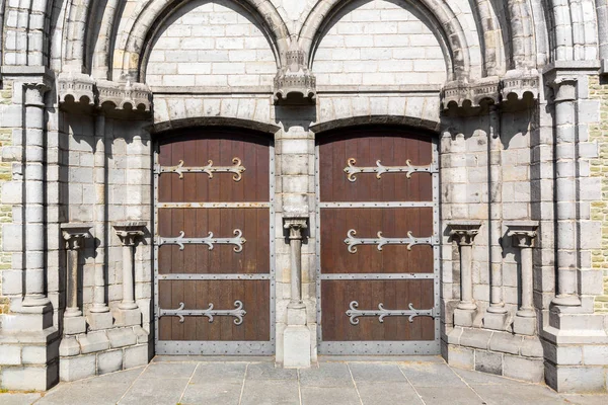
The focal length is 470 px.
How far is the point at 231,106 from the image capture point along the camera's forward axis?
5324mm

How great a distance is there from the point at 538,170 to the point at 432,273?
1.61 metres

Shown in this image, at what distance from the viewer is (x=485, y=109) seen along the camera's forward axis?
17.1 ft

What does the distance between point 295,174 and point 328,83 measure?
1107 millimetres

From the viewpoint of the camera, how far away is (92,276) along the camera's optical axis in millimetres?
5148

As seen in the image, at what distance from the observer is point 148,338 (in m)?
5.27

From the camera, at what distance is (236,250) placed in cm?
550

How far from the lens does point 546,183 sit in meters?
4.79

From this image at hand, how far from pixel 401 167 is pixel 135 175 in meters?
3.04

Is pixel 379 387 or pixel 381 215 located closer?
pixel 379 387

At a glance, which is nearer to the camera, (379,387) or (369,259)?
(379,387)

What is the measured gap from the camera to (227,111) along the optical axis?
5.32 meters

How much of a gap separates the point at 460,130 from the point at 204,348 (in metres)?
3.84

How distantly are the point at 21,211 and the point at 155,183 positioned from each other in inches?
54.2

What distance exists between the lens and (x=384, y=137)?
5.55 m

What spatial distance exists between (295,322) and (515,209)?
2.65 metres

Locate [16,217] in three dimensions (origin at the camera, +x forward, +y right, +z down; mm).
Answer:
(4699, -2845, 145)

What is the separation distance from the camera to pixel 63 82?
15.8ft

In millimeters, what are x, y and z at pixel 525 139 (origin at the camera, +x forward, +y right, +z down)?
(4988, 2327, -666)

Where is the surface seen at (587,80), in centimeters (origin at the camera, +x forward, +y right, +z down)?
(465, 277, -120)
